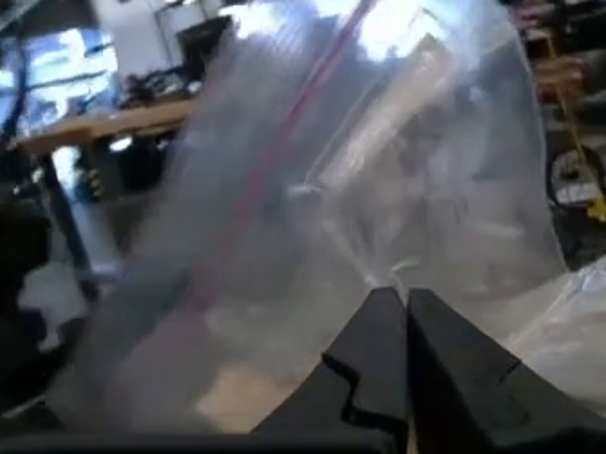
Query: Need the farther of the surface at (592, 219) and the surface at (371, 335) from the camera.
Result: the surface at (592, 219)
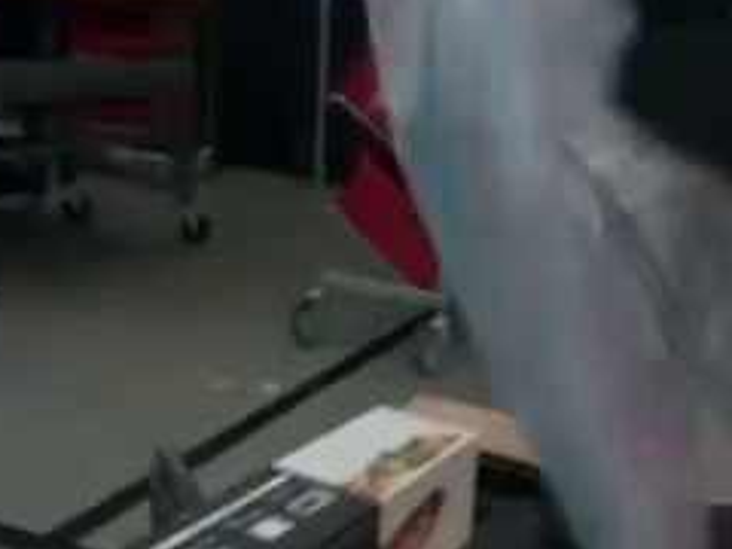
Query: Need the farther of the surface at (10, 132) and the surface at (166, 477) from the camera.
Result: the surface at (10, 132)
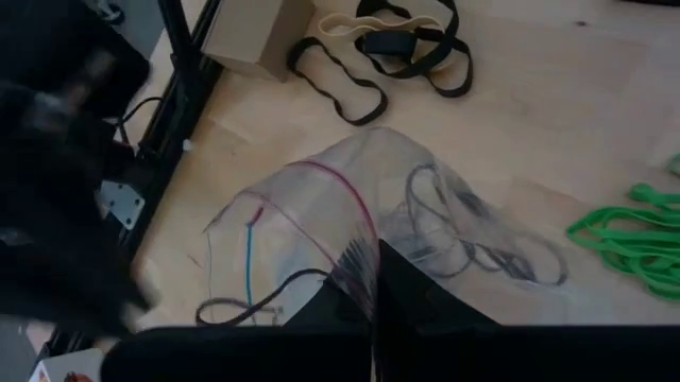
Query: Need the farther of the surface at (545, 273) and the surface at (403, 141) from the camera.
Result: the surface at (403, 141)
